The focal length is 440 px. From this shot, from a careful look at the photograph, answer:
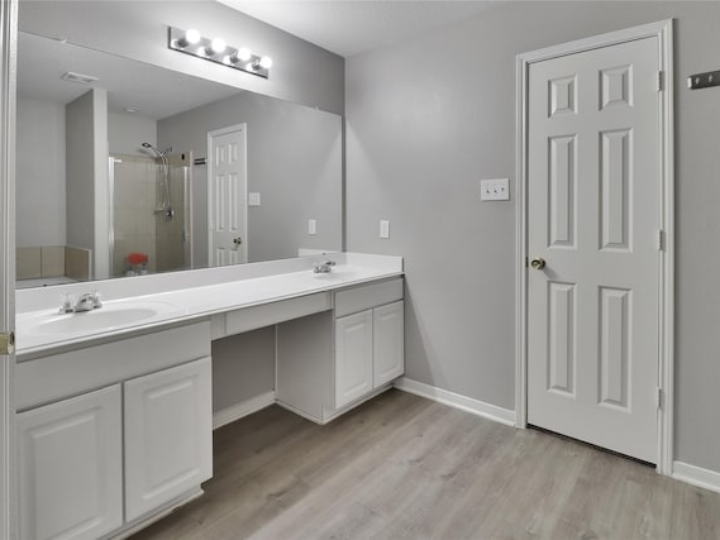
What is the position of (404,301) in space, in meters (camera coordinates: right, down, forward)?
(0.30, 0.21, 2.95)

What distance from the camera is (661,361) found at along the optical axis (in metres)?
1.97

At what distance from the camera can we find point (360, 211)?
310cm

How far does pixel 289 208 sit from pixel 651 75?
2013mm

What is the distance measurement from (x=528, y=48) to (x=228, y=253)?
1953 mm

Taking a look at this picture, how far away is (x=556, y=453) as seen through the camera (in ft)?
7.15

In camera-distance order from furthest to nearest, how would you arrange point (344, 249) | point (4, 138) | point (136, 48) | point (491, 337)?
point (344, 249) → point (491, 337) → point (136, 48) → point (4, 138)

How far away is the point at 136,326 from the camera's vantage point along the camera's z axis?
154cm

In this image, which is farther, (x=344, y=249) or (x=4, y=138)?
(x=344, y=249)

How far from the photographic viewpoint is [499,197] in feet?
8.04

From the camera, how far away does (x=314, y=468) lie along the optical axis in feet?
6.89

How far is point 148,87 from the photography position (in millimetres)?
2114

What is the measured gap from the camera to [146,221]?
2166 mm

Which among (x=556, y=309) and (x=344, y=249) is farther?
(x=344, y=249)

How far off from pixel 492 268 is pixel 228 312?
1468mm

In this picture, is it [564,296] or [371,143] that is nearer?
[564,296]

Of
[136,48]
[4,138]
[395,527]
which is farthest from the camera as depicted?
[136,48]

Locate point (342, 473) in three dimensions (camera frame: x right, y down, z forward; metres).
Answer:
(-0.08, 0.94, 2.05)

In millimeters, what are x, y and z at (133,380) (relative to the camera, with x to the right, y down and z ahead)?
(-786, 383, 1561)

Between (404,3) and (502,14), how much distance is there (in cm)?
54

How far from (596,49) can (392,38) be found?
4.01 feet

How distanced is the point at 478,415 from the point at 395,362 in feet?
2.02

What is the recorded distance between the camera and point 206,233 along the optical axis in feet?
7.92
